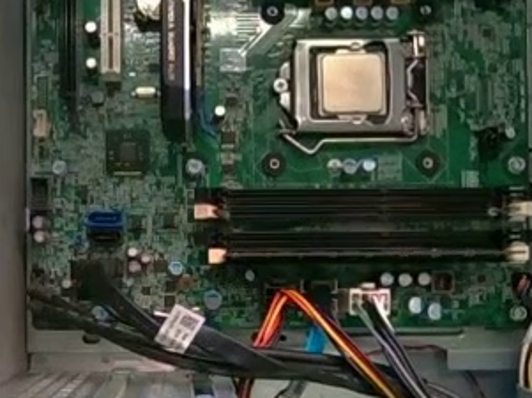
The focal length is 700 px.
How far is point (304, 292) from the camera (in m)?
0.336
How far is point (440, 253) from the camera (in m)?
0.334
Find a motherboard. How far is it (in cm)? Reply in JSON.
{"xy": [278, 36], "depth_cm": 34.4}
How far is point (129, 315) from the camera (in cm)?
28.6
